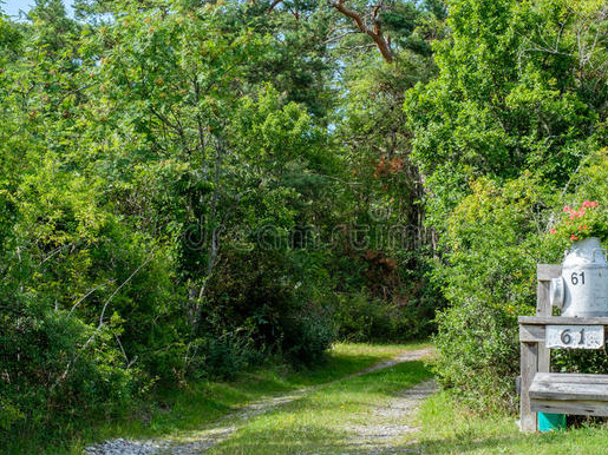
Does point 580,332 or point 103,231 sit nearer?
point 580,332

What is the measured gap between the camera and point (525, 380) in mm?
9584

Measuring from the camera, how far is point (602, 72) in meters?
18.2

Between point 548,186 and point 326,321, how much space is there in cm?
838

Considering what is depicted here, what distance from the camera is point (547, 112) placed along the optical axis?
1722 centimetres

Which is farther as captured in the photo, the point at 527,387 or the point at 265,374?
the point at 265,374

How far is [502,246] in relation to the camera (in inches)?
442

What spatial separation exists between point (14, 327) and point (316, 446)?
429cm

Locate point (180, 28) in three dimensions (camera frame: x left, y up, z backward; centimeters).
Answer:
(270, 434, -1566)

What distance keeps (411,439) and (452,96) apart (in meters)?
11.4

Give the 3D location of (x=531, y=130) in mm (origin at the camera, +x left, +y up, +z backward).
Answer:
(-5634, 2409, -17555)

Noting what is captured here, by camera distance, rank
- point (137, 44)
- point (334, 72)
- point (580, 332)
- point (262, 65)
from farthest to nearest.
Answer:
point (334, 72) → point (262, 65) → point (137, 44) → point (580, 332)

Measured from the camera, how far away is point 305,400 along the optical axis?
572 inches

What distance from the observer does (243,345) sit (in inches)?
738

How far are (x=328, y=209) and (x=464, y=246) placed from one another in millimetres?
16228

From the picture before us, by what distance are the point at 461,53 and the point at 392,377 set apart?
344 inches

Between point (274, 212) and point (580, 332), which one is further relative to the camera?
point (274, 212)

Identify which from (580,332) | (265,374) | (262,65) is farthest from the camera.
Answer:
(262,65)

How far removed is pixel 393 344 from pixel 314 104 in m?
10.6

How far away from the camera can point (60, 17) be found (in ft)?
92.7

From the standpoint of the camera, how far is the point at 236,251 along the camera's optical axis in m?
18.6

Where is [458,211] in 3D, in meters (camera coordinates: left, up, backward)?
(-3.05, 0.31, -14.03)

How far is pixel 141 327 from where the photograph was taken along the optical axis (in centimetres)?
1325
